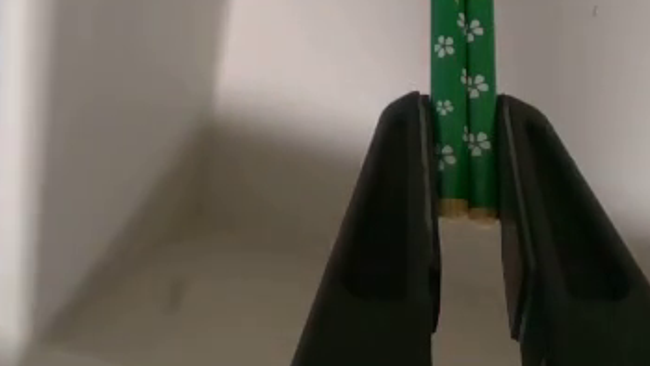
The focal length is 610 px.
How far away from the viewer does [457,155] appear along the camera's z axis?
0.12m

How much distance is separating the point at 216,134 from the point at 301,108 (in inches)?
2.02

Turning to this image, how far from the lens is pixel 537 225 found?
0.306ft

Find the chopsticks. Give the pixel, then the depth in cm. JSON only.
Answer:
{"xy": [461, 21], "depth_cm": 12.3}

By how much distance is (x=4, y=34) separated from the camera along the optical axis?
0.19 metres

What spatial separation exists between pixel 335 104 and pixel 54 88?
0.14 metres

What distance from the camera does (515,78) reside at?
0.28m

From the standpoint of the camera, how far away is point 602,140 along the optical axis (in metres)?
0.28

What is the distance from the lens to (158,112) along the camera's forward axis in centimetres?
28.5

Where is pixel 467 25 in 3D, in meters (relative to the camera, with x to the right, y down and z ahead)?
(0.030, -0.034, 0.124)

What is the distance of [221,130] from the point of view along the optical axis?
33.4 centimetres

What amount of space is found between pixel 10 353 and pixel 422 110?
0.20 m

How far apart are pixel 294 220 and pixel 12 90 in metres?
0.17

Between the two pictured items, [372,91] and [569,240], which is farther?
[372,91]

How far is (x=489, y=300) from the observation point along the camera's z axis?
25.4 centimetres

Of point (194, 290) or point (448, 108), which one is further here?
point (194, 290)

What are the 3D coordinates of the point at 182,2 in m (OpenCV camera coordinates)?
(-0.061, -0.078, 0.268)

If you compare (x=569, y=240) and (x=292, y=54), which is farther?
(x=292, y=54)
